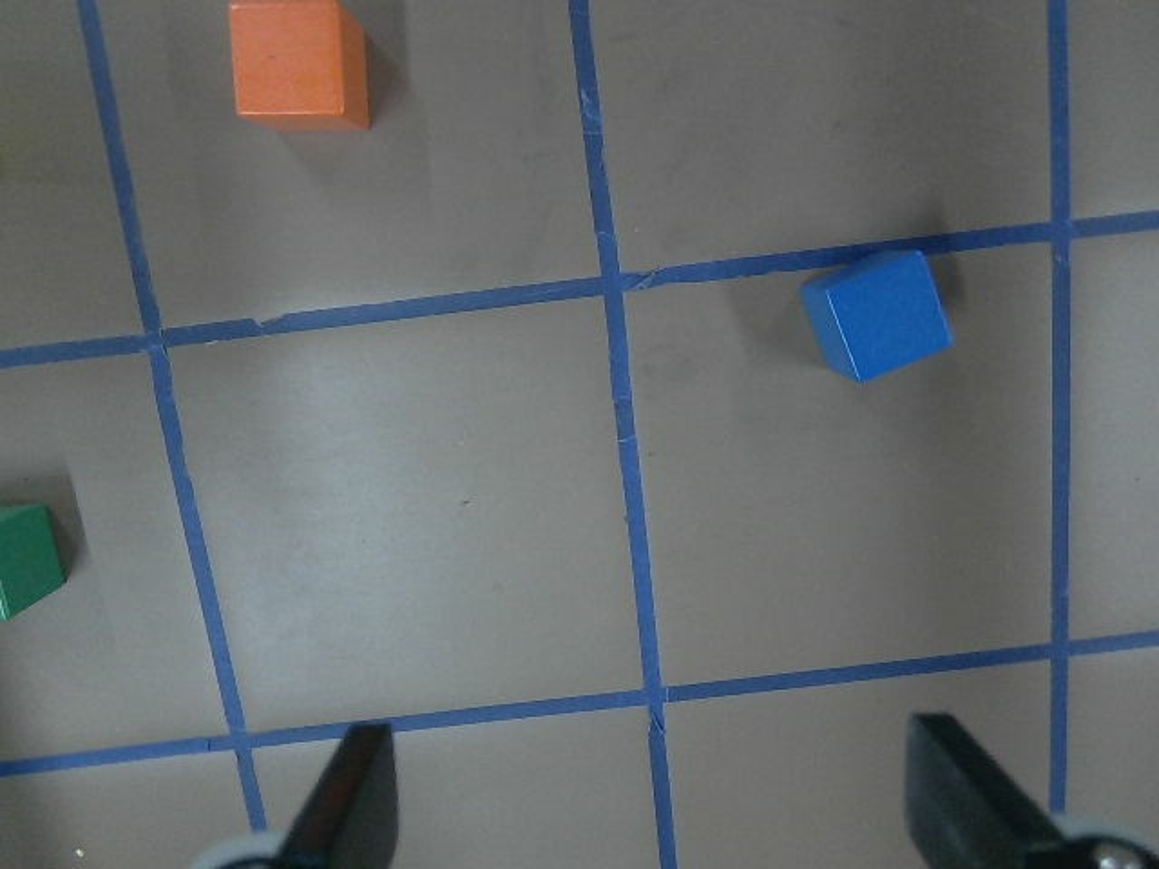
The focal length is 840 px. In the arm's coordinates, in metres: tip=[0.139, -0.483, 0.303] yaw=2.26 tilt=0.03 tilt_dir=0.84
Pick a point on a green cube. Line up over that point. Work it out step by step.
Green cube: pixel (29, 562)
Where the gripper would land: (604, 464)
Offset right in the image ≈ -0.306 m
Offset up in the image ≈ -0.042 m
Image right, in the arm's axes = (cos(yaw), sin(yaw)) = (cos(2.26), sin(2.26)) = (-0.636, 0.772)
Image up, in the arm's axes = (-sin(yaw), cos(yaw)) = (-0.772, -0.636)
Move = offset right · image right + offset up · image up = -0.306 · (-0.636, 0.772) + (-0.042) · (-0.772, -0.636) = (0.227, -0.210) m
Target = tip + move = (0.139, -0.483) + (0.227, -0.210) = (0.366, -0.693) m
Distance to move = √(0.227² + (-0.210)²) = 0.309 m
Already lined up (within 0.02 m)? 0.309 ≥ 0.02, so no
